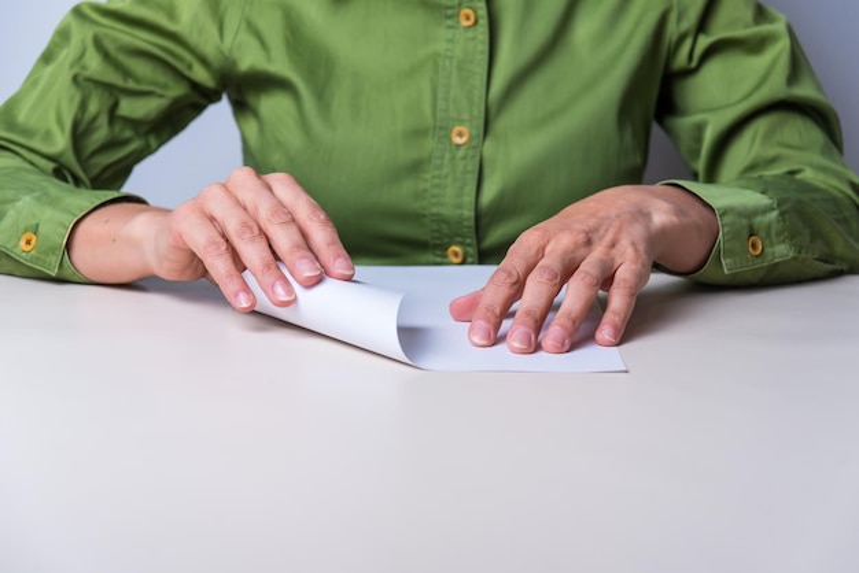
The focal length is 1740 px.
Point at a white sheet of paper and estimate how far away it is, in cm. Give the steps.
Position in the image: (426, 321)
Endpoints: (250, 285), (620, 359)
Size in the image = √((620 − 250)² + (359 − 285)²) = 377 px
True size ≈ 23.2 cm
Distance = focal length × true size / size in the image = 1740 × 23.2 / 377 = 107.1 cm
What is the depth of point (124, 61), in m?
1.430
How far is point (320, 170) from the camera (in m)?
1.415
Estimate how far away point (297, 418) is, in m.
0.938
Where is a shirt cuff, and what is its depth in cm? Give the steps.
Position in the image: (740, 232)
Endpoints: (711, 184), (763, 272)
Size in the image = √((763 − 711)² + (272 − 184)²) = 102 px
True size ≈ 7.2 cm
Distance = focal length × true size / size in the image = 1740 × 7.2 / 102 = 122.8 cm
